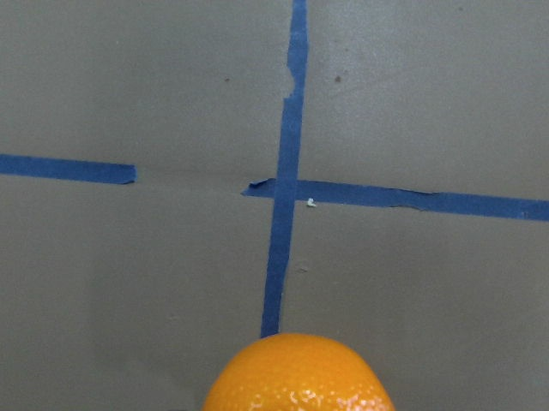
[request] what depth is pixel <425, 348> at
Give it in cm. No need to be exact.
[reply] 18 centimetres
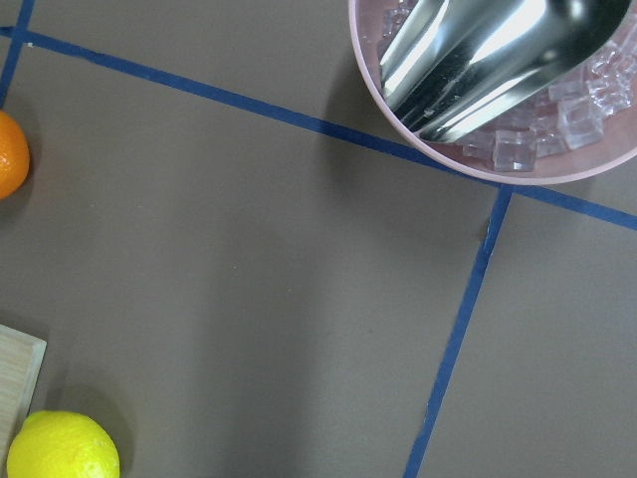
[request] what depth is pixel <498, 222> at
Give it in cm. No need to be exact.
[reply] 35 centimetres
